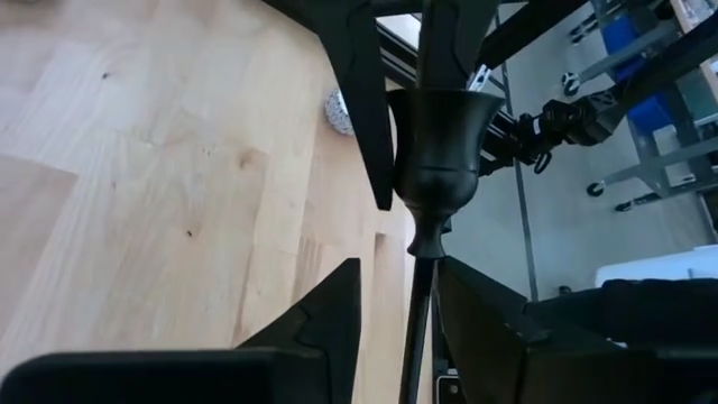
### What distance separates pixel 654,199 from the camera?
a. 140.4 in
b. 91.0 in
a.

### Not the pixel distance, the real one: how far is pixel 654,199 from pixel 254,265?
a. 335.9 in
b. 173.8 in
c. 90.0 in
b.

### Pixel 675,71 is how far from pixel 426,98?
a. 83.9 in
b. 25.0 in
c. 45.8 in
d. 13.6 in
b.

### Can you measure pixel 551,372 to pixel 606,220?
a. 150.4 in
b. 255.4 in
a.

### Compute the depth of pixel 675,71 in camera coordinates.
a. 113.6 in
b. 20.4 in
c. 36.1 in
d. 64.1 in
b.

